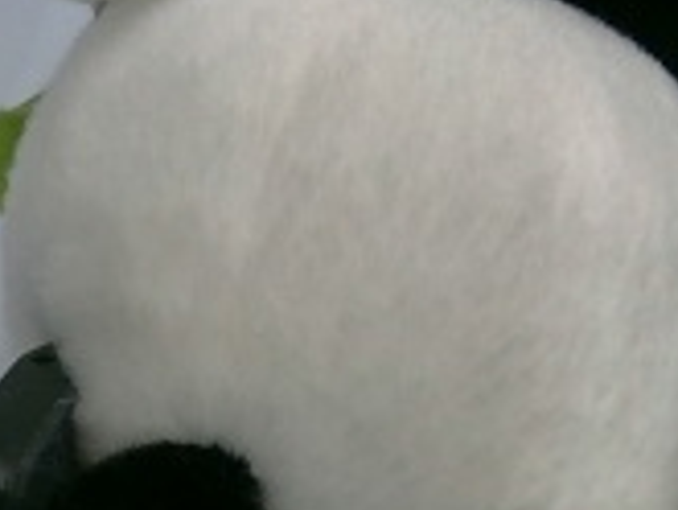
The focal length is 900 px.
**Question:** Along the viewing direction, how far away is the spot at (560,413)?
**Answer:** ~7.6 cm

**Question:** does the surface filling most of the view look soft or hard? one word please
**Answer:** soft

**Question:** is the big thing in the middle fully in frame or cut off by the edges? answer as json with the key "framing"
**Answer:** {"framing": "cut off"}

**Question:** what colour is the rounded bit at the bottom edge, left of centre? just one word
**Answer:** black

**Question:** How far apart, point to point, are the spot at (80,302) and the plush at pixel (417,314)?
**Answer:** ~3.3 cm

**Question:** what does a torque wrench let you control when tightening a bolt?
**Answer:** how much torque is applied

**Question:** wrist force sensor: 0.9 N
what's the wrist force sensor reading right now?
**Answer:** the wrist force sensor reads 0.9 N.

